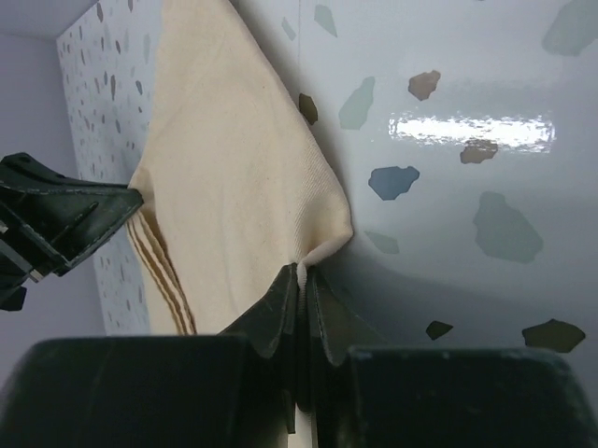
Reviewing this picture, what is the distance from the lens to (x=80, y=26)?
0.40 m

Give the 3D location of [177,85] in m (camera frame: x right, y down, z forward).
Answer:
(-0.075, -0.084, 0.212)

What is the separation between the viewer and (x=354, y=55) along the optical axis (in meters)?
0.12

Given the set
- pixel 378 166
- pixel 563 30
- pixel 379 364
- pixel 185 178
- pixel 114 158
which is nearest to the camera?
pixel 379 364

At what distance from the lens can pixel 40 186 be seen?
28.0 cm

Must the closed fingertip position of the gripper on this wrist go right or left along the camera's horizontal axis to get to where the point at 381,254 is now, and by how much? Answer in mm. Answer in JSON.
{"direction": "right", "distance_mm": 28}

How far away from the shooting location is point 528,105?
8.6 cm

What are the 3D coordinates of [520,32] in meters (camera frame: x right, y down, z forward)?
(0.049, -0.046, 0.084)

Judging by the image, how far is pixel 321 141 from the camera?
0.14 meters

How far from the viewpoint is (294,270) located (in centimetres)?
13.8

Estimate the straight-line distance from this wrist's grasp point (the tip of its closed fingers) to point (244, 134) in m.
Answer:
0.07

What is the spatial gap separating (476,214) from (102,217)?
0.934 ft

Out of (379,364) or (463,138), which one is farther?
(463,138)

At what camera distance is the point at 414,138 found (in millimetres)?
110

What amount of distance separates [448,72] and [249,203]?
108 millimetres

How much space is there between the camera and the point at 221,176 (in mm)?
198

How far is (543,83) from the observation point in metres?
0.08

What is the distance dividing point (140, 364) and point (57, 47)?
2.172 ft

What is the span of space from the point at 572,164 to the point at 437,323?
0.06 meters

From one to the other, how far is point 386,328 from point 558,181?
74 mm

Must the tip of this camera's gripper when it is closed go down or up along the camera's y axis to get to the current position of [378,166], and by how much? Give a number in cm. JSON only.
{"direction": "up", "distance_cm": 3.9}

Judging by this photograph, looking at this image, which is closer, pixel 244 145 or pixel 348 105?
pixel 348 105

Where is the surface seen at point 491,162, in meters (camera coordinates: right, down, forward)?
(0.048, -0.017, 0.094)

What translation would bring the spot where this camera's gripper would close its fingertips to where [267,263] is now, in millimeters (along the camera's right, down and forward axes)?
(-17, -2, 25)

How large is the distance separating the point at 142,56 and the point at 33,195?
0.449ft

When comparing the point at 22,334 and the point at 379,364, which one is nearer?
the point at 379,364

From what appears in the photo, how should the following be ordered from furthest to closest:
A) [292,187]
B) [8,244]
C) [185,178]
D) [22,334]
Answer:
1. [22,334]
2. [8,244]
3. [185,178]
4. [292,187]
